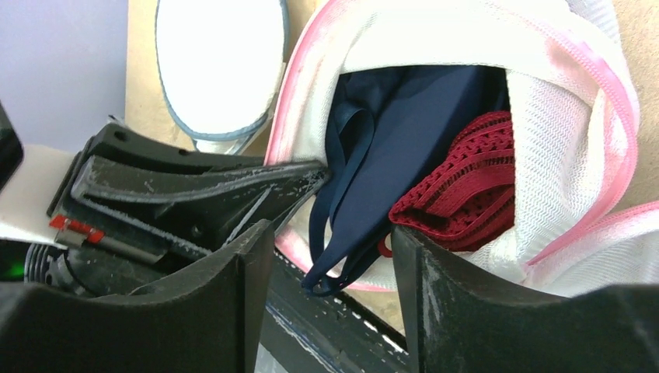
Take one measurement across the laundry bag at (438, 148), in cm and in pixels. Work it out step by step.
Physical size ≈ 15.8 cm
Endpoints: (268, 148), (636, 148)
Size in the image = 636 - 268 = 368 px
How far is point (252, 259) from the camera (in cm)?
10.7
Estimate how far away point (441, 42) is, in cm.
12.4
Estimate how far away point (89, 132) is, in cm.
56.6
